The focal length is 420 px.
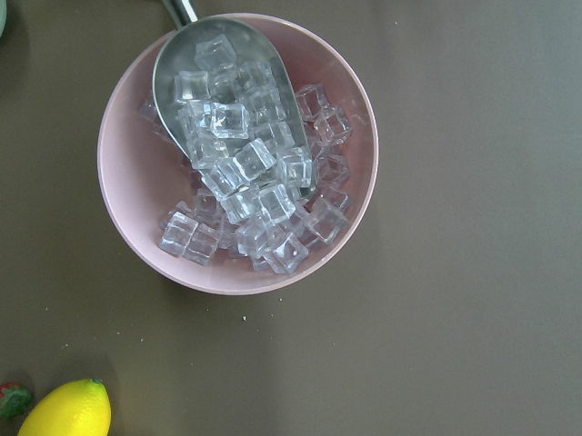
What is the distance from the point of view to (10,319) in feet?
1.310

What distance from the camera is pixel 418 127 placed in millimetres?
379

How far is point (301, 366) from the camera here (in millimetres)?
376

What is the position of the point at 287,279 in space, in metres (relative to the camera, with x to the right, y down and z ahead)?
(-0.003, 0.043, 0.286)

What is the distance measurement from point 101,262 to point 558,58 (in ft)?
1.498

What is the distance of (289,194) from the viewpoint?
0.989ft

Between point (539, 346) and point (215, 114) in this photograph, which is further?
point (539, 346)

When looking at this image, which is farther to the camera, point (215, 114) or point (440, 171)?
point (440, 171)

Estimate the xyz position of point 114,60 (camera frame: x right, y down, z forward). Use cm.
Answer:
(-17.2, -15.1, 40.6)

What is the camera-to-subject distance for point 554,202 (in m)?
0.367

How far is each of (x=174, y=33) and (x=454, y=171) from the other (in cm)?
25.6

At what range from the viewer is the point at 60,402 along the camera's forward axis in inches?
13.55

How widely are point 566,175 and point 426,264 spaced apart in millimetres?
145

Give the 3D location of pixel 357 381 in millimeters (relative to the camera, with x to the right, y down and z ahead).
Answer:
(58, 146, 371)

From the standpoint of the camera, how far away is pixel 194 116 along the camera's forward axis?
0.304 m

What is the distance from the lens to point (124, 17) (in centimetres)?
40.8

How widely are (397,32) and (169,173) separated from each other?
0.797ft

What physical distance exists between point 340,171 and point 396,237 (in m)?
0.085

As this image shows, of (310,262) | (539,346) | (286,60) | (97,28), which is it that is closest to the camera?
(310,262)

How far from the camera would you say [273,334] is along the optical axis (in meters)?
0.379

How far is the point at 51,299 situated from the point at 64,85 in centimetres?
20.6

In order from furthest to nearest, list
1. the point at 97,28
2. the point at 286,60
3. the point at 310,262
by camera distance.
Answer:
the point at 97,28 → the point at 286,60 → the point at 310,262

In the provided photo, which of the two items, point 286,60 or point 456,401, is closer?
point 286,60
